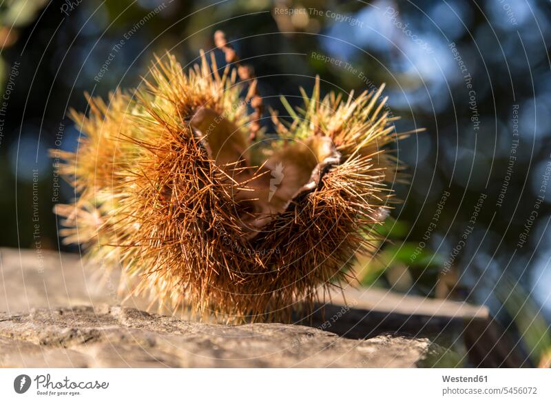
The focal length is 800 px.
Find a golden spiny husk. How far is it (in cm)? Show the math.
Location: (211, 194)
Endpoints: (62, 172), (387, 205)
Span in the image = sqrt((387 - 62)^2 + (205 - 172)^2) = 327 px
True span: about 8.5 cm
Depth = focal length * true span / span in the image = 800 * 8.5 / 327 = 20.8 cm
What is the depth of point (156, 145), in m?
0.20
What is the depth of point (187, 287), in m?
0.21
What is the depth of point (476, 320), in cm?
24.7
